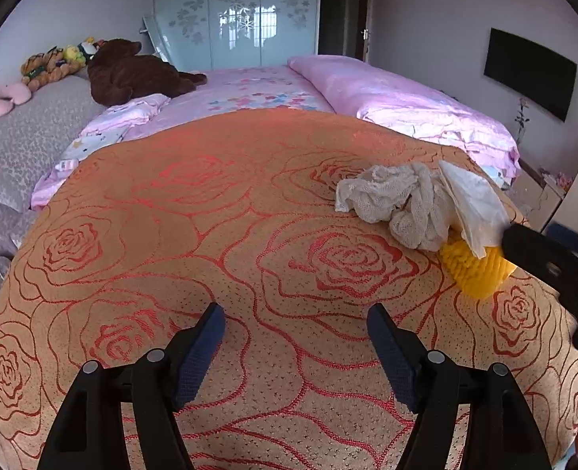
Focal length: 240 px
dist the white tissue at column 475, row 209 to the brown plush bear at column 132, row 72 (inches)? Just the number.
59.9
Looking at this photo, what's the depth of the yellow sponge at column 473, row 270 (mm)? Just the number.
123
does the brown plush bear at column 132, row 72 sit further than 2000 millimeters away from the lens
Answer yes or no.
No.
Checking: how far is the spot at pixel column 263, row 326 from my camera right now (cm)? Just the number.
11.9
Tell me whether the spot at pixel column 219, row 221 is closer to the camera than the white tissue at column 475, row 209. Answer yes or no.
No.
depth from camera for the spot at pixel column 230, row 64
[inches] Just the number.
108.5
